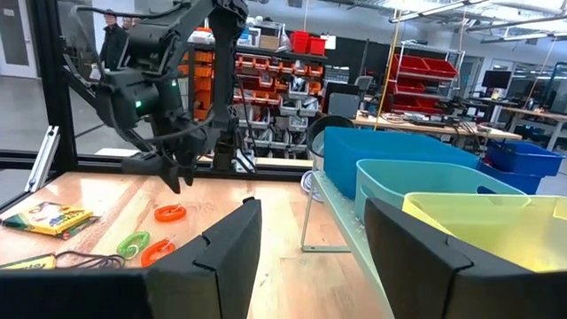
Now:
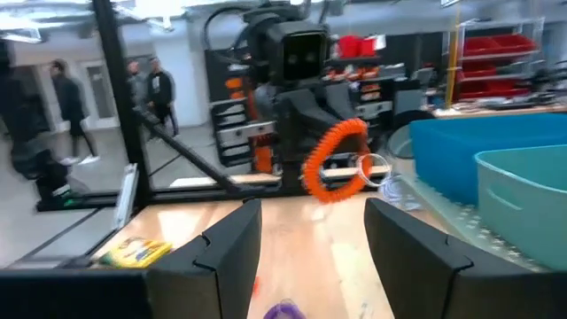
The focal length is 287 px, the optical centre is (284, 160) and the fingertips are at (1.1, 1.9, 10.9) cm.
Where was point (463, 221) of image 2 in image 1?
[344, 212]
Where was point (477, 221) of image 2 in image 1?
[354, 212]
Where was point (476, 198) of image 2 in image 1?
[355, 195]
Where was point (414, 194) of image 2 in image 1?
[318, 187]
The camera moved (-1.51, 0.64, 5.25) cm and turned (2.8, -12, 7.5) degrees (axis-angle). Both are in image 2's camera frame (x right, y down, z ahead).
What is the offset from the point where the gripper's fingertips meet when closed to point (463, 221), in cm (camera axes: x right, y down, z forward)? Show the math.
In image 1: (344, 212)
Lens distortion: small
Without the rotation = (344, 212) rotated by (-2.8, 12, -7.5) degrees = (419, 218)
Parallax in x = 419 − 463 = -44 px
Pixels from centre = 419 − 284 = 135 px
Depth = (focal length × move right − pixels from centre × move ahead) ÷ parallax = (287 × (-1.51) − 135 × 5.25) ÷ (-44) = (-433.37 − 708.75) ÷ (-44) = -1142.12 ÷ (-44) = 26.0 cm
Right of the camera ≈ 16.4 cm
Down from the camera ≈ 5.6 cm
Offset = (right, down, depth) − fingertips = (16.4, 5.6, 26.0) − (1.1, 1.9, 10.9) = (15.3, 3.7, 15.1) cm
Between the fingers? no
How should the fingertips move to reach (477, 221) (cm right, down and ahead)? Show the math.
In image 1: (354, 212)
Lens distortion: small
Without the rotation = (354, 212) rotated by (-2.8, 12, -7.5) degrees = (431, 217)
Parallax in x = 431 − 477 = -46 px
Pixels from centre = 431 − 284 = 147 px
Depth = (focal length × move right − pixels from centre × move ahead) ÷ parallax = (287 × (-1.51) − 147 × 5.25) ÷ (-46) = (-433.37 − 771.75) ÷ (-46) = -1205.12 ÷ (-46) = 26.2 cm
Right of the camera ≈ 17.9 cm
Down from the camera ≈ 5.6 cm
Offset = (right, down, depth) − fingertips = (17.9, 5.6, 26.2) − (1.1, 1.9, 10.9) = (16.8, 3.7, 15.3) cm
Between the fingers? no
